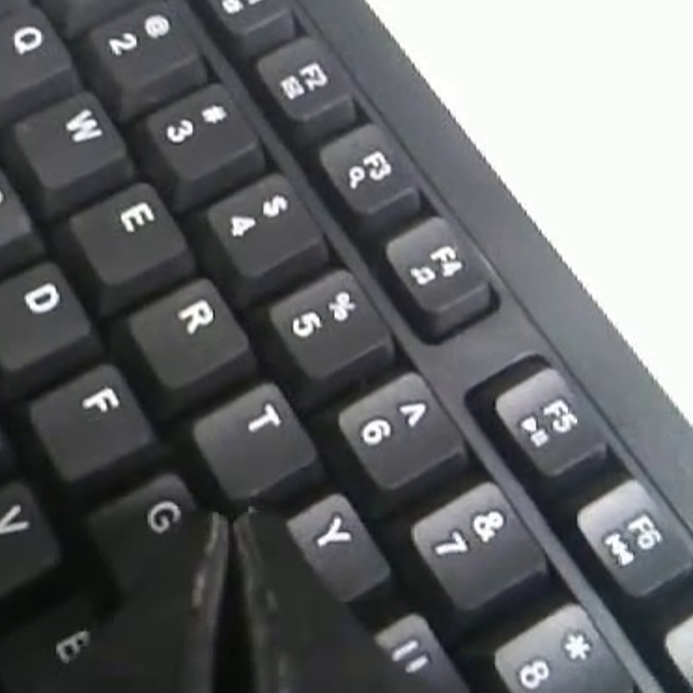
> Is the keyboard @ 40,305 less than 100 mm from the gripper's fingertips?
yes
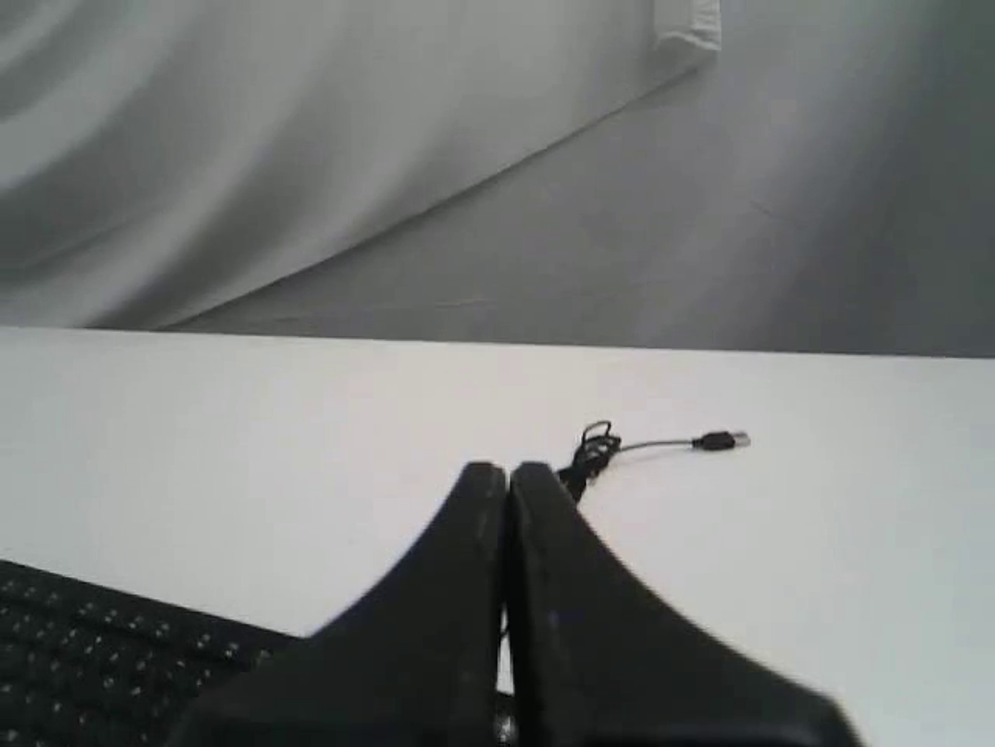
> Is the keyboard @ 109,660 less than 560 mm from the gripper's fingertips?
yes
